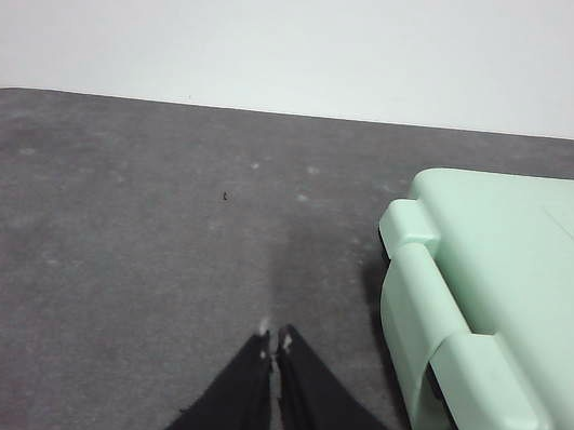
[request] How far is the spot at (x=256, y=67) from me, looking through this camera?
A. 9 cm B. 17 cm C. 68 cm D. 34 cm
[reply] C. 68 cm
[request] How far is the spot at (x=452, y=264) from me, looking through this camera?
A. 14 cm B. 26 cm
[reply] B. 26 cm
[request] How far is the spot at (x=376, y=411) from me, looking through this camera?
A. 27 cm B. 127 cm C. 279 cm D. 58 cm
[reply] A. 27 cm
[request] How far is the spot at (x=471, y=140) from me, looking through this camera?
A. 68 cm B. 40 cm
[reply] A. 68 cm
[request] How far is the spot at (x=534, y=199) from me, looking through this camera?
A. 32 cm B. 15 cm C. 68 cm
[reply] A. 32 cm
